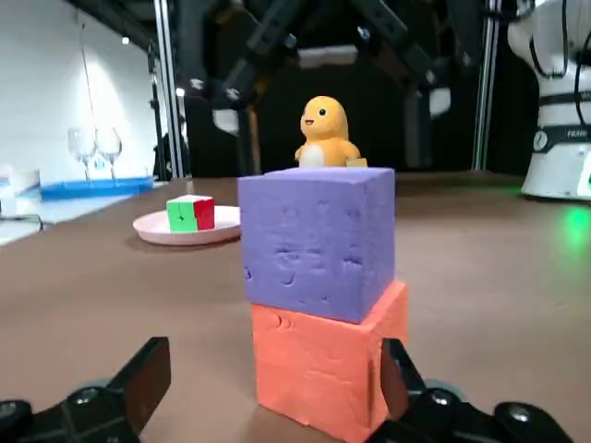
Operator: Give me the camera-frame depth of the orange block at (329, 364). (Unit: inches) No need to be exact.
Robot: 6
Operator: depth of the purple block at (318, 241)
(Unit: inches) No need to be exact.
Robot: 6
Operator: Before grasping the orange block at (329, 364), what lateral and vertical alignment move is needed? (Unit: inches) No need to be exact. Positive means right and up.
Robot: (1, 0)
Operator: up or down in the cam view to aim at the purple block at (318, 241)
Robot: up
